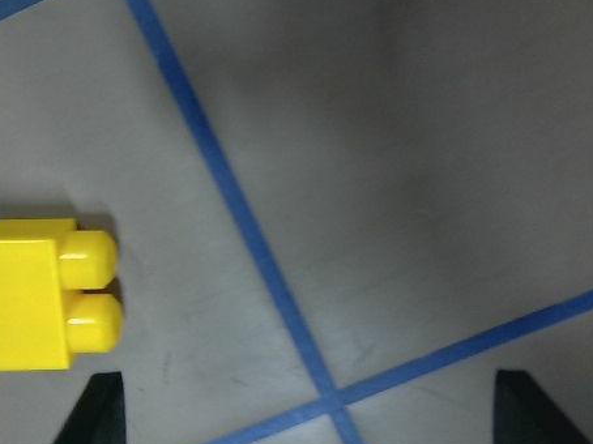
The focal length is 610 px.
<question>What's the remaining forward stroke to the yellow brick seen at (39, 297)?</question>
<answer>Roughly 10.0 centimetres.</answer>
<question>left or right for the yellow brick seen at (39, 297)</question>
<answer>Hmm, left.</answer>
